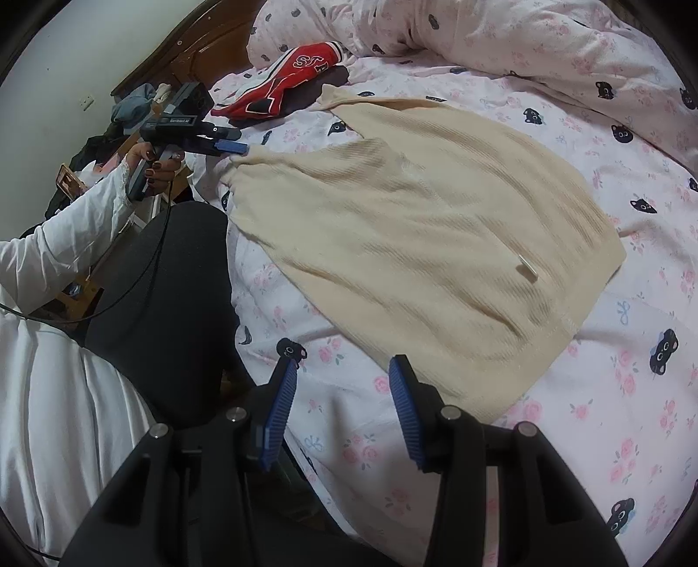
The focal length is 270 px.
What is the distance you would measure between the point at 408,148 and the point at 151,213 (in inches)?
31.45

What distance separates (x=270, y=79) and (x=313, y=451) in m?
0.552

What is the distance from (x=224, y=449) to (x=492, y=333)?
0.475 feet

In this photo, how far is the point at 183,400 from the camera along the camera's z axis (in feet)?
0.874

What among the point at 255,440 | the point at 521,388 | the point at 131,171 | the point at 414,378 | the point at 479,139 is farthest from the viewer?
the point at 131,171

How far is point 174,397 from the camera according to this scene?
0.852ft

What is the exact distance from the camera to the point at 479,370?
136 millimetres

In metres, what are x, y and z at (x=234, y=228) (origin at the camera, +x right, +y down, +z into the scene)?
(-0.123, -0.073, 0.284)

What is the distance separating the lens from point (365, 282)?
6.95 inches

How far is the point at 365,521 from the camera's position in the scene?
14.4cm

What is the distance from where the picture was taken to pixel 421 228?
177 mm

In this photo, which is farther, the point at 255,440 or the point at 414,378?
the point at 414,378

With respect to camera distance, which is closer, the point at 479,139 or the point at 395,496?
the point at 395,496

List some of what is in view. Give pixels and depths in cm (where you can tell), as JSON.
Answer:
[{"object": "wooden headboard", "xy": [183, 47]}, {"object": "bunched quilt", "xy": [523, 34]}, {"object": "cream knit sweater", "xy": [428, 217], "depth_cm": 17.9}, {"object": "cat-print bed sheet", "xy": [611, 392]}]

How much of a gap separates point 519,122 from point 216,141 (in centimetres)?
43.6

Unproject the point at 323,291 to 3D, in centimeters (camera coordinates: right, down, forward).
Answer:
(-1.4, -0.1, 19.1)

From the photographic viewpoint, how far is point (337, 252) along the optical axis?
0.640ft

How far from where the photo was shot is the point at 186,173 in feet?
2.572
